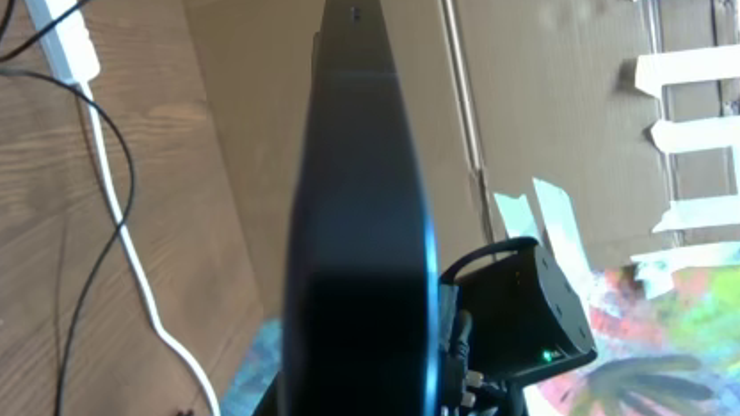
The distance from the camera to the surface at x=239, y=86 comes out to 101.4 cm.
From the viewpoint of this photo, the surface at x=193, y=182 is 87.9 cm away.
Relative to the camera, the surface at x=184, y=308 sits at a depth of 77.5 cm.
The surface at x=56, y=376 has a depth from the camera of 49.8 cm.
